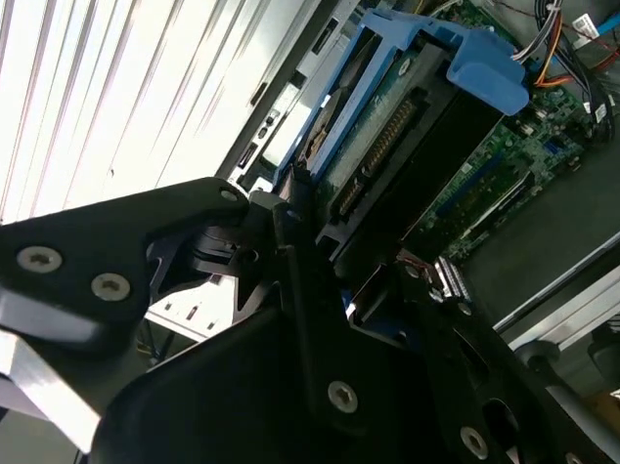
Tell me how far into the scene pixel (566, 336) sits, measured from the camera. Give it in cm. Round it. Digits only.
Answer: 66
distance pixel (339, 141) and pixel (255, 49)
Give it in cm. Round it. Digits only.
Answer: 35
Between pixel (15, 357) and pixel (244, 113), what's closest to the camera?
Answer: pixel (15, 357)
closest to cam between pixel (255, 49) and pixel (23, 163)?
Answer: pixel (255, 49)
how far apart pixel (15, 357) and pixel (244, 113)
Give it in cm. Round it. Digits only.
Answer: 45
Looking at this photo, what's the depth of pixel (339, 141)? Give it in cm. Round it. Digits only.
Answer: 15
